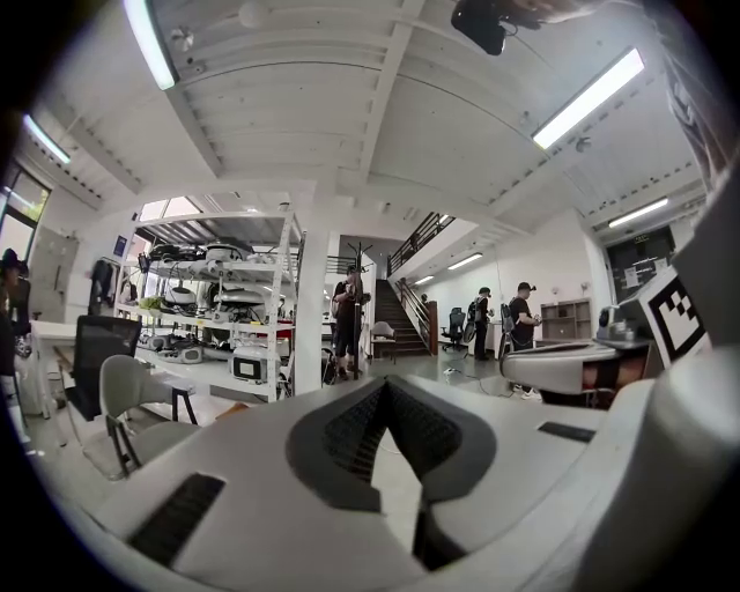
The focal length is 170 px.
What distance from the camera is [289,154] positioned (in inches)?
56.93

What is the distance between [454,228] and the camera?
10.009ft

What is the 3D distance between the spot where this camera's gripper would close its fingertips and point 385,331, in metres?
3.189

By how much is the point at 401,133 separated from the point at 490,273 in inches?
133.56

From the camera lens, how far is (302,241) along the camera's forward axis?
1601 mm

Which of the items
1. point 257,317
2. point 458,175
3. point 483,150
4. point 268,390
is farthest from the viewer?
point 458,175

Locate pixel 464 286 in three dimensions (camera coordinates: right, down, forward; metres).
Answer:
(2.288, -0.158, 4.344)

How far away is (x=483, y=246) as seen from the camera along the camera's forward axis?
3.575m

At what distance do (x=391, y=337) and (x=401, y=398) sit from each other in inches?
126.68

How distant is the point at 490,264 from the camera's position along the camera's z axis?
3.505 metres

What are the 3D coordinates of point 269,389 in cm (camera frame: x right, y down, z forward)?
(-67.2, 60.7, 90.6)

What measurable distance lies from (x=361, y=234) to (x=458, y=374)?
621.9cm

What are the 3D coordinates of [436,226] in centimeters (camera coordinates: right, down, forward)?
(148.5, -167.5, 413.9)

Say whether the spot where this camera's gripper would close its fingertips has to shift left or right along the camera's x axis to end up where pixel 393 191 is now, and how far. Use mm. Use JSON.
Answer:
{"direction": "right", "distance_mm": 178}

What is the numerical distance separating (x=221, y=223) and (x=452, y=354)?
4345mm

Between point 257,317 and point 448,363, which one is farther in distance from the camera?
point 448,363

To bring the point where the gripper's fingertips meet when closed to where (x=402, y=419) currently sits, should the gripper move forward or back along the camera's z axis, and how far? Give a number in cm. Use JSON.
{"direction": "back", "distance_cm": 2.8}

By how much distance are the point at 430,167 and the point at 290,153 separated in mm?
1524

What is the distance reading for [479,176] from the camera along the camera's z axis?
5.523 ft

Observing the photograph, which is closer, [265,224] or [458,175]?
[265,224]

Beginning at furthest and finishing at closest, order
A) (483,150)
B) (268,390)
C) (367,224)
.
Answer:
(367,224), (483,150), (268,390)

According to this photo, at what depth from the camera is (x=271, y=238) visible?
1.449 metres

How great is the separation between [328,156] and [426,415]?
7.124ft

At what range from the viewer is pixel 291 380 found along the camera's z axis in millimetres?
1382

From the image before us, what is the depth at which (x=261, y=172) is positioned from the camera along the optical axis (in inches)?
58.38

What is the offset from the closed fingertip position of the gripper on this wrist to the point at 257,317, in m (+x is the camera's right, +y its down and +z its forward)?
(-0.921, 0.139, 1.055)

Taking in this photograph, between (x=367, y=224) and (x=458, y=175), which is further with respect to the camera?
(x=367, y=224)
